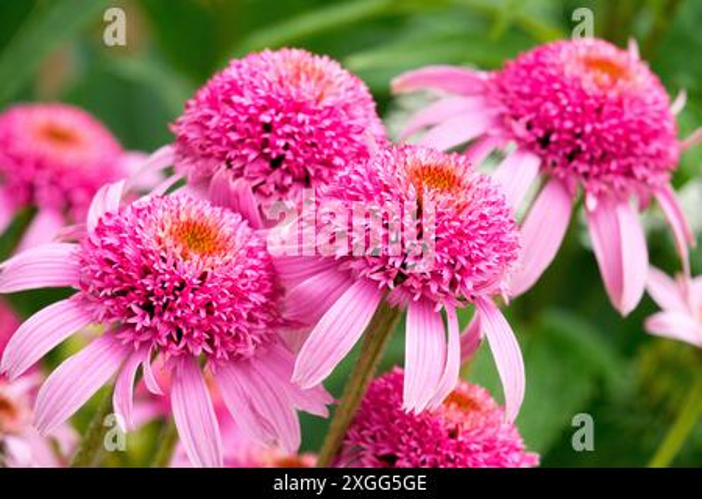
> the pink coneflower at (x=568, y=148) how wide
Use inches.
Close to 3.2in.
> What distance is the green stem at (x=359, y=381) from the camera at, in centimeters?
I'd estimate 39.9cm.
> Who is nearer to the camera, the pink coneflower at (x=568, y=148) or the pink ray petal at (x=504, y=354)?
The pink ray petal, I think.
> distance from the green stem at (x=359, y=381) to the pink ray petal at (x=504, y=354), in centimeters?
Around 3.4cm.
